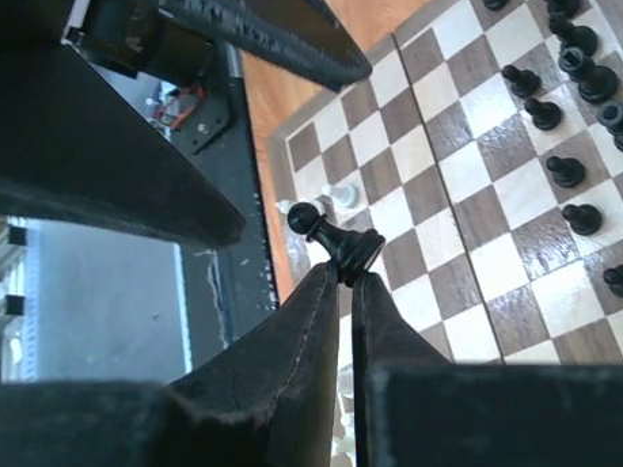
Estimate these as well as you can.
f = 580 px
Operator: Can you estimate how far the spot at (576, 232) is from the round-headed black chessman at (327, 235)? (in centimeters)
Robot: approx. 19.2cm
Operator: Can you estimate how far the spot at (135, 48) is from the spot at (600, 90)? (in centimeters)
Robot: approx. 42.1cm
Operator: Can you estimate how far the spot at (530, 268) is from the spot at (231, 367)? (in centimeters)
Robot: approx. 24.5cm
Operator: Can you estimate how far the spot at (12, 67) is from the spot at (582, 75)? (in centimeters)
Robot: approx. 24.9cm
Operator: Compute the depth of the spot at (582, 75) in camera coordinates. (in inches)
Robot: approx. 11.0in
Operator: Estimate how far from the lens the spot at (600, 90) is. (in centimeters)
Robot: approx. 27.7cm
